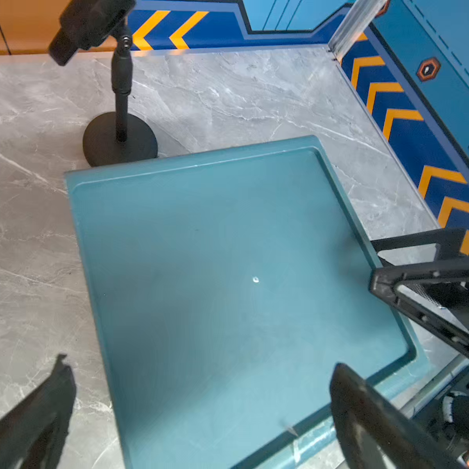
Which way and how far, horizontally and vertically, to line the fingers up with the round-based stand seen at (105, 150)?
151 millimetres left, then 10 millimetres up.

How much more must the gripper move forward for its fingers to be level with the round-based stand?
About 343 millimetres.

